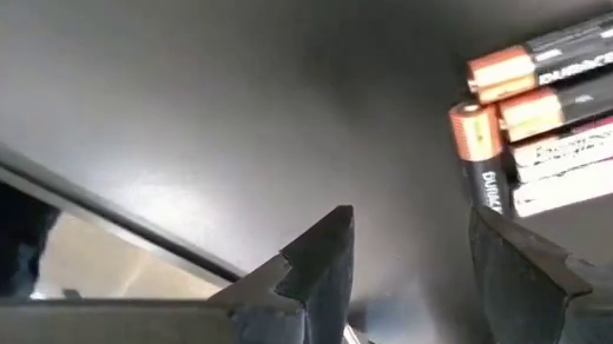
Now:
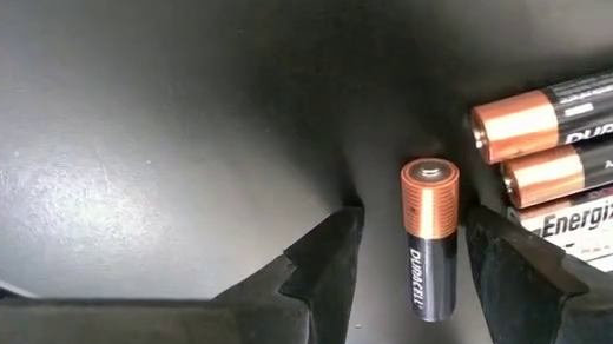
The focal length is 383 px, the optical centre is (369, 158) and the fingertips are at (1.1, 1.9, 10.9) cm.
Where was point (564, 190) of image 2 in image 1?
[548, 124]
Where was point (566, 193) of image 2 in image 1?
[550, 127]
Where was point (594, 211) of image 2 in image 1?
[578, 142]
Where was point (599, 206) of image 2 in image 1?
[581, 138]
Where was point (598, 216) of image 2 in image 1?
[581, 146]
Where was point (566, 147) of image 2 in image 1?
[544, 88]
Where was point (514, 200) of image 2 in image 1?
[507, 135]
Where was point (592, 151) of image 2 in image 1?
[567, 90]
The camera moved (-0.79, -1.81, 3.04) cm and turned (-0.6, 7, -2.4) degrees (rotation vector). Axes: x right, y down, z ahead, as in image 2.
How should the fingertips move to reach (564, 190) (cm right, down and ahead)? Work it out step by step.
Match in image 1: (548, 124)
Lens distortion: small
Without the rotation = (548, 124) rotated by (0.6, -7, 2.4) degrees = (495, 128)
Disparity in x = 495 − 564 = -69 px
Pixels from centre = 495 − 369 = 126 px
Depth = (focal length × move right − pixels from centre × move ahead) / disparity = (383 × (-0.79) − 126 × 3.04) / (-69) = (-302.57 − 383.04) / (-69) = -685.61 / (-69) = 9.9 cm
Right of the camera = (x − centre x) × depth / focal length = (564 − 369) × 9.9 / 383 = 5.0 cm
Down from the camera = (y − centre y) × depth / focal length = (190 − 158) × 9.9 / 383 = 0.8 cm
From the fingertips = (right, down, depth) − fingertips = (5.0, 0.8, 9.9) − (1.1, 1.9, 10.9) = (3.9, -1.1, -1.0) cm
Between the fingers? maybe
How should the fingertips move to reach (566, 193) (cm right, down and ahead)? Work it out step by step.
Match in image 1: (550, 127)
Lens distortion: small
Without the rotation = (550, 127) rotated by (0.6, -7, 2.4) degrees = (497, 131)
Disparity in x = 497 − 566 = -69 px
Pixels from centre = 497 − 369 = 128 px
Depth = (focal length × move right − pixels from centre × move ahead) / disparity = (383 × (-0.79) − 128 × 3.04) / (-69) = (-302.57 − 389.12) / (-69) = -691.69 / (-69) = 10.0 cm
Right of the camera = (x − centre x) × depth / focal length = (566 − 369) × 10.0 / 383 = 5.1 cm
Down from the camera = (y − centre y) × depth / focal length = (193 − 158) × 10.0 / 383 = 0.9 cm
From the fingertips = (right, down, depth) − fingertips = (5.1, 0.9, 10.0) − (1.1, 1.9, 10.9) = (4.0, -1.0, -0.9) cm
Between the fingers? maybe
